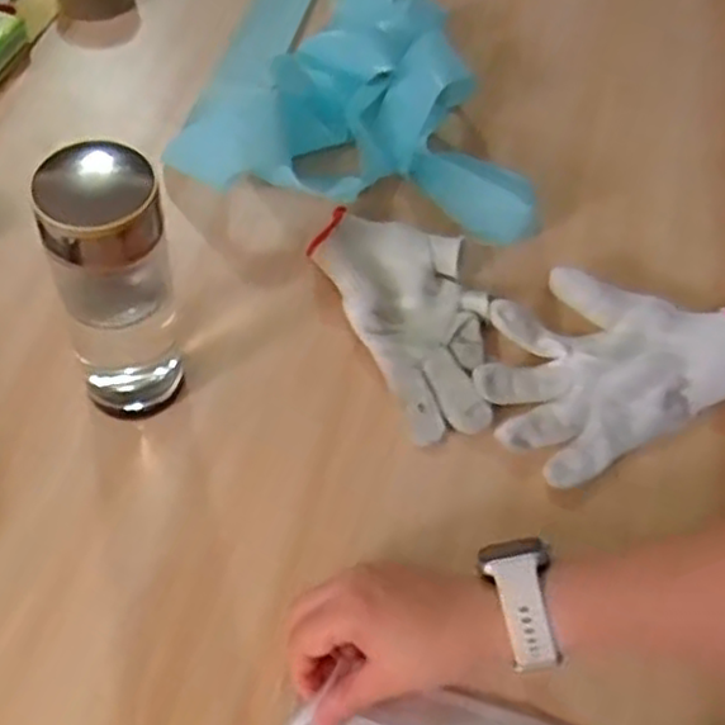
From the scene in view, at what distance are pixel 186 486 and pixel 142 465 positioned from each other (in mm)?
32

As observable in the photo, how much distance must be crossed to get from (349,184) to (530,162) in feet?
0.53

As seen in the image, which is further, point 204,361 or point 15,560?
point 204,361

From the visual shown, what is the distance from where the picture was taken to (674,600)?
41.1cm

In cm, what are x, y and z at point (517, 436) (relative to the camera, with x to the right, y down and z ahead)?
(10.1, 4.8, 57.3)

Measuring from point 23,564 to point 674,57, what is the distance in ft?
2.19

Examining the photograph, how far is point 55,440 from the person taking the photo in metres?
0.54

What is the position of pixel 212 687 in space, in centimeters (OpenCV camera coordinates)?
(-8.4, 18.1, 48.6)

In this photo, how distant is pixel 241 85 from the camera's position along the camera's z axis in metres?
0.71

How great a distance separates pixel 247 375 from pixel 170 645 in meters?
0.18

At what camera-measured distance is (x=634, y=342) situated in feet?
1.99

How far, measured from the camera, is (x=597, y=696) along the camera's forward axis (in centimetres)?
49.2

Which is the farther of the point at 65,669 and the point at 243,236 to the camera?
the point at 243,236

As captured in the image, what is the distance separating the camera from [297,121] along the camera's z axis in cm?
68.3

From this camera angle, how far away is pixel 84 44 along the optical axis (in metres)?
0.76

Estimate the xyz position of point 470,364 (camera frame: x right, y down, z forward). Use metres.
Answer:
(0.074, 0.001, 0.596)

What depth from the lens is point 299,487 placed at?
1.828 feet

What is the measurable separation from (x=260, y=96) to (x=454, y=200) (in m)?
0.18

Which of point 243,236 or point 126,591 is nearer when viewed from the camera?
point 126,591

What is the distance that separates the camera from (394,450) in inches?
22.44

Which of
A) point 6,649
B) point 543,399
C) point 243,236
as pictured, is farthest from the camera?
point 243,236

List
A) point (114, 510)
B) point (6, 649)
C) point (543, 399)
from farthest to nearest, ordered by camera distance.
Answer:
1. point (543, 399)
2. point (114, 510)
3. point (6, 649)

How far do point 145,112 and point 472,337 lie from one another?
1.204 ft
